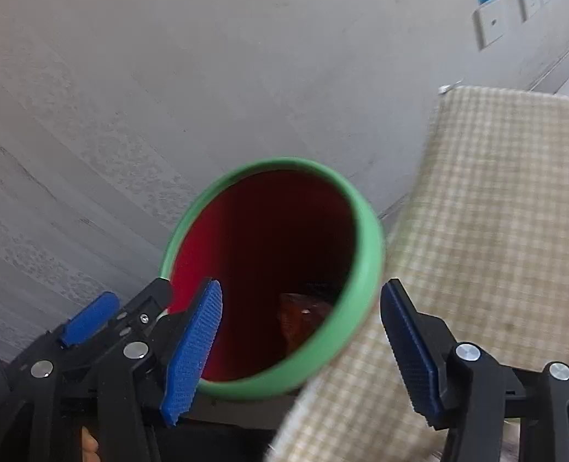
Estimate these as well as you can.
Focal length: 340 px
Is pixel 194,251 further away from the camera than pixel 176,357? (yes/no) Yes
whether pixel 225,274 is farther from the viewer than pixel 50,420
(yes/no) Yes
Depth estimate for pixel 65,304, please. 55.1 centimetres
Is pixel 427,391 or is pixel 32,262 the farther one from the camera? Pixel 32,262
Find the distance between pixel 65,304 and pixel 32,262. 12.1 centimetres
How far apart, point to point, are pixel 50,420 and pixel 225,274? 38.6 centimetres
